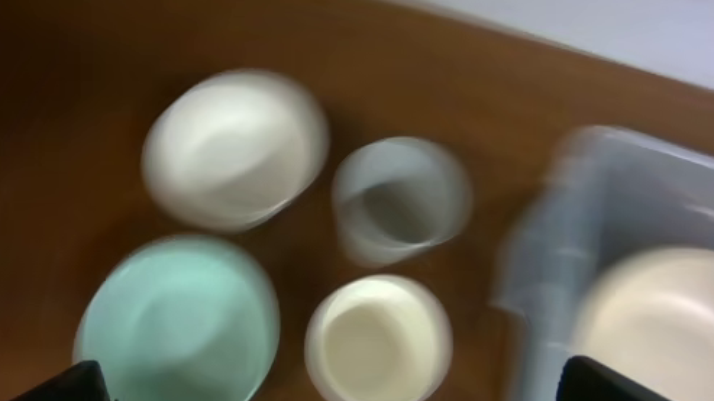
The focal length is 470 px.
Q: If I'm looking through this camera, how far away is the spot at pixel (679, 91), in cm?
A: 50.2 cm
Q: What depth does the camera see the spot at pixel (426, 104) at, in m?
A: 0.458 m
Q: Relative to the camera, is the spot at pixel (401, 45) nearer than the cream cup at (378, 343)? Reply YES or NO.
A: NO
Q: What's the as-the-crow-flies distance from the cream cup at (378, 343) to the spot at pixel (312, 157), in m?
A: 0.150 m
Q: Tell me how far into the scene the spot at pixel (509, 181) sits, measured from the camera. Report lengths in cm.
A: 43.3 cm
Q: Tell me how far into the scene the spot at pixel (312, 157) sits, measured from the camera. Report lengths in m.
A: 0.367 m
